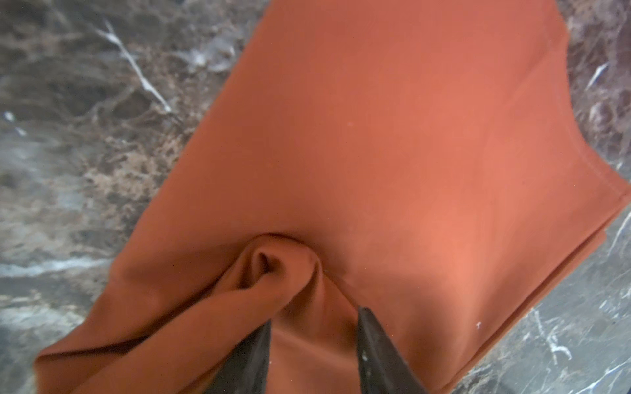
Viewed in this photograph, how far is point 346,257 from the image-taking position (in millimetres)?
105

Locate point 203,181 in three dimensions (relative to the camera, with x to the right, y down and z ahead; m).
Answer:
(-0.040, -0.005, 0.081)

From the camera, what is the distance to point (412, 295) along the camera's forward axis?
0.121 m

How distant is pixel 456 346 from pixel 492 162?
4.36 inches

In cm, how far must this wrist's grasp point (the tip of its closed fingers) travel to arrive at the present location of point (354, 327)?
2.3

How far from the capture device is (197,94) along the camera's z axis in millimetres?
75

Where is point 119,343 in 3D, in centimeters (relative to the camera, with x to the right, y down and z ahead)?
(-6.8, 4.9, 7.8)

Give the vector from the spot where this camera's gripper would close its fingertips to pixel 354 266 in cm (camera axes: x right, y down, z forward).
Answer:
(2.0, -1.9, 1.2)

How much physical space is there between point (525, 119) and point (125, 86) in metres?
0.166

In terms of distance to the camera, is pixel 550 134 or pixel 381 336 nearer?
pixel 381 336

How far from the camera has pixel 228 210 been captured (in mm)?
85

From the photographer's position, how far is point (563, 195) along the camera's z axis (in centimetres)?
13.0

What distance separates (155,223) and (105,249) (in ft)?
0.068

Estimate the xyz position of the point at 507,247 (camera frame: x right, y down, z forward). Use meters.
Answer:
(0.114, 0.028, 0.129)

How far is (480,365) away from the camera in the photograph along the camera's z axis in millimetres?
186

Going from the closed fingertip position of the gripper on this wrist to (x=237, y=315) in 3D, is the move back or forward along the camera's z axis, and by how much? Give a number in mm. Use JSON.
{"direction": "back", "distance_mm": 23}

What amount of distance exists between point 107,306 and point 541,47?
0.665 feet

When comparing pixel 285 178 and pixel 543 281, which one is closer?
pixel 285 178

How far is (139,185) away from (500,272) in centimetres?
19.1

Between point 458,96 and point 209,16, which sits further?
point 458,96

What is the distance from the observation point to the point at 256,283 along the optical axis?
0.266 feet

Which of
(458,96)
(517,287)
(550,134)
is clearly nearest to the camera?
(458,96)

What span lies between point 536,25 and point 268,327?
0.541 feet

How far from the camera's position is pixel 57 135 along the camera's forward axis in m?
0.068

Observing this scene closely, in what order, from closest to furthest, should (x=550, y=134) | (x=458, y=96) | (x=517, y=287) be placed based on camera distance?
(x=458, y=96), (x=550, y=134), (x=517, y=287)

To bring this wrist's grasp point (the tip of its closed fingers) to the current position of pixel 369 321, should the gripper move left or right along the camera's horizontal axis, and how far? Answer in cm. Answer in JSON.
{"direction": "right", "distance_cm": 2.1}

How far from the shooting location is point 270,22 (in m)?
0.074
